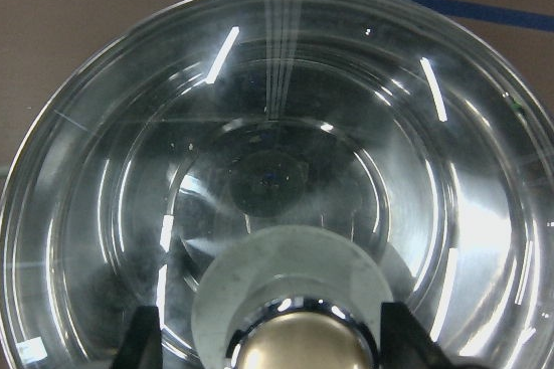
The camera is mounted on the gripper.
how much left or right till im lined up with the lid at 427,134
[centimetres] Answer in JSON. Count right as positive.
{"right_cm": 8.1}
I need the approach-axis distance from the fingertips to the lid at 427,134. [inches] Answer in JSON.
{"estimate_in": 2.8}
